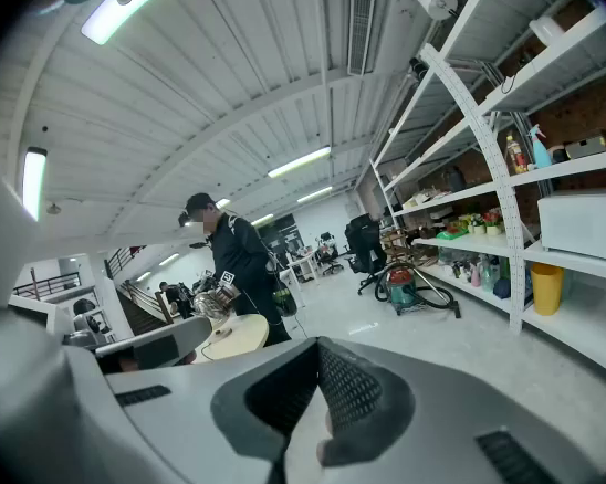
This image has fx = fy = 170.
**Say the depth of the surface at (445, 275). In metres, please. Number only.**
1.442

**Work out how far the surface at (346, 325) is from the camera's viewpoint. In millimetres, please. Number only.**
1798

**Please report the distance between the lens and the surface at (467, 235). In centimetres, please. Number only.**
115.2

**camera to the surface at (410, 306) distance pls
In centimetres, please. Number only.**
144.5

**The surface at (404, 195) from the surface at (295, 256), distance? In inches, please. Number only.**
115.1

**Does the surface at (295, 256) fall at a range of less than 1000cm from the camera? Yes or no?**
Yes

